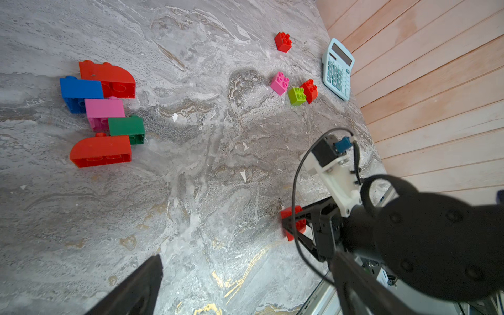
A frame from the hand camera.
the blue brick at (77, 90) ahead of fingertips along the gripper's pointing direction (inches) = 4.9
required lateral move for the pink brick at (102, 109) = left
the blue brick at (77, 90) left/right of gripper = left
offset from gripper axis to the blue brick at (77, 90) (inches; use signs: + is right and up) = (-6.6, 2.7)
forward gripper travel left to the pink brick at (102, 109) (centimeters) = 12.2
